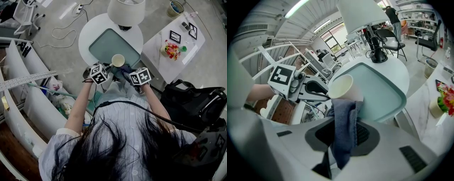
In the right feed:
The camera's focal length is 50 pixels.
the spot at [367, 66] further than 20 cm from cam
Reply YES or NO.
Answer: YES
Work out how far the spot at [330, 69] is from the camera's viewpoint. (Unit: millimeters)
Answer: Maybe 1653 mm.
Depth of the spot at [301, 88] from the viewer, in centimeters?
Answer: It's roughly 14.6 cm from the lens.
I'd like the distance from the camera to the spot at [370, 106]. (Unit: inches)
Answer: 5.9 in from the camera.
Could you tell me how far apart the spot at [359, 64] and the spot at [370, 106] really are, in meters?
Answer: It's about 0.285 m.
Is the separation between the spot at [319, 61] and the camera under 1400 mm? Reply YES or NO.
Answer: NO
